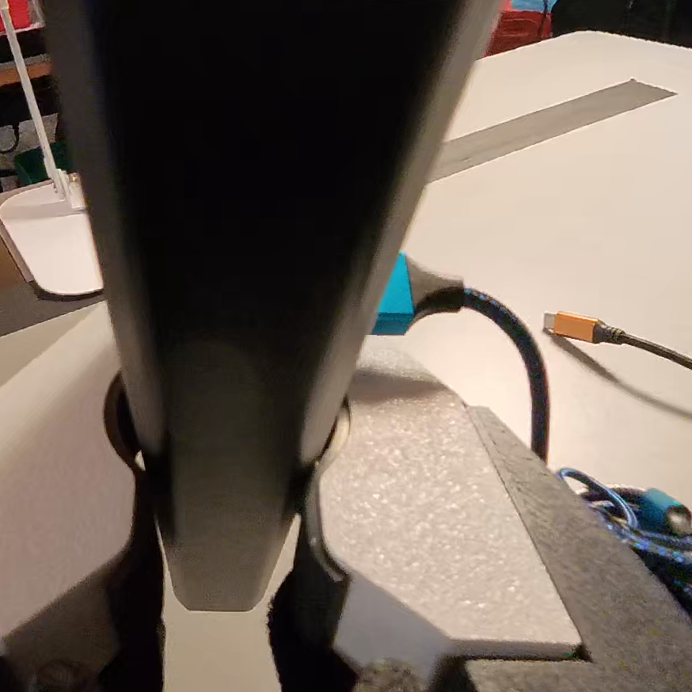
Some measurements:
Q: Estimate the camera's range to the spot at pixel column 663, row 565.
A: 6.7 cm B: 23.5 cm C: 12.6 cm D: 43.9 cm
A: B
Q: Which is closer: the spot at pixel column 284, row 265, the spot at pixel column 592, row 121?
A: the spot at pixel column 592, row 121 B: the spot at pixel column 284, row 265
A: B
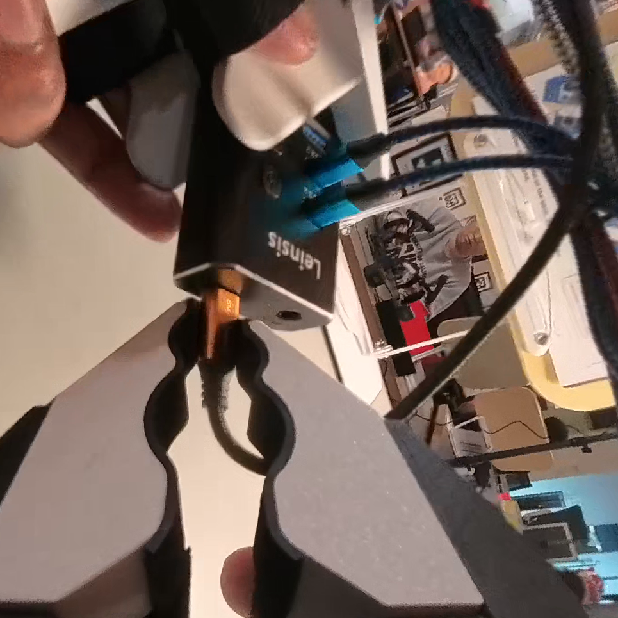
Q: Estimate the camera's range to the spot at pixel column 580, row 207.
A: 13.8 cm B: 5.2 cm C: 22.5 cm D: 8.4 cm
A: A
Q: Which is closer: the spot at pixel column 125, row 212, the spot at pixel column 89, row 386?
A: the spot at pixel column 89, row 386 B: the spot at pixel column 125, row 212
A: A
